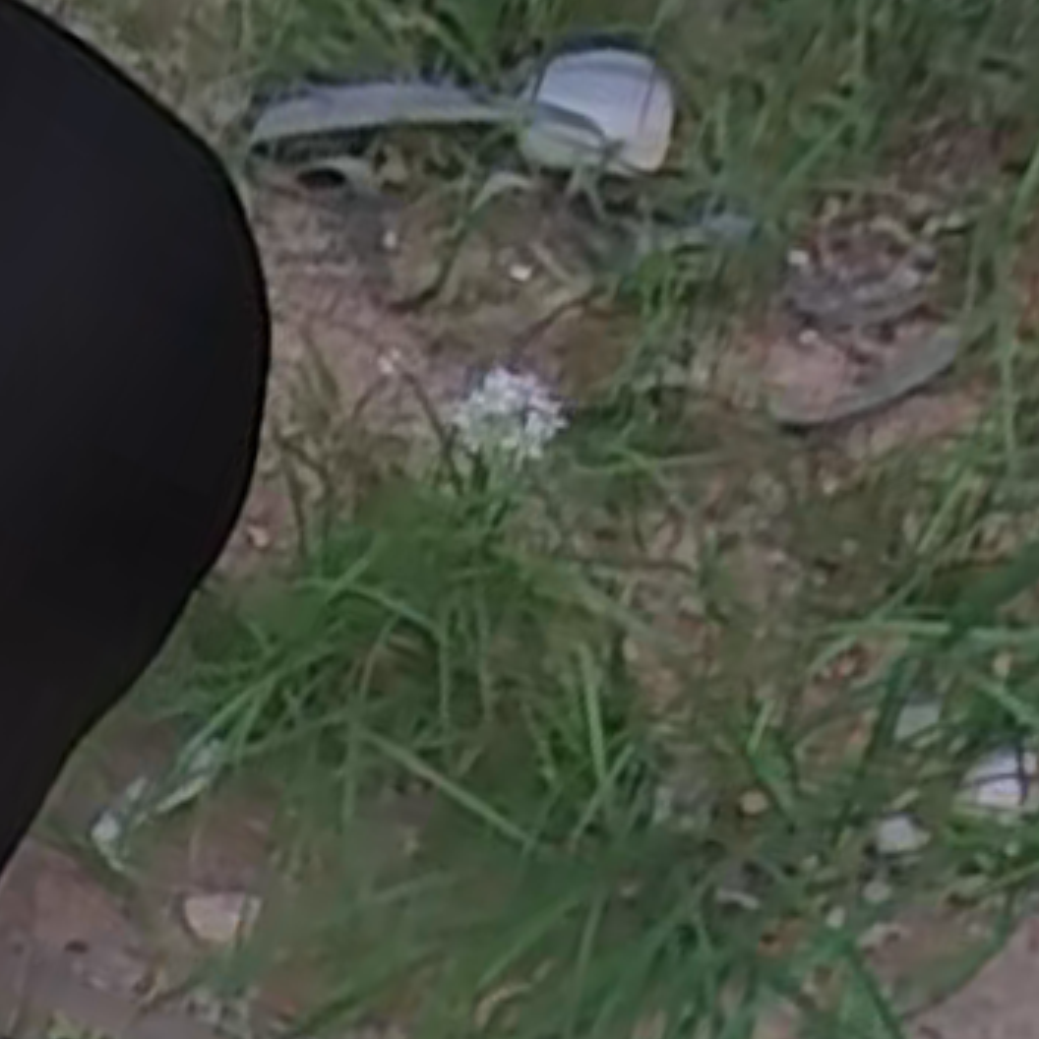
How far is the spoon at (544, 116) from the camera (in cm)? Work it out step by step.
Opposite edges: (261, 107), (673, 126)
Actual size across the line of sight ≈ 17.6 cm
Size in pixels = √((673 - 261)² + (126 - 107)²) = 412 px
Focal length ≈ 2120 px
Depth = focal length · actual size / size in pixels = 2120 · 17.6 / 412 = 90.6 cm
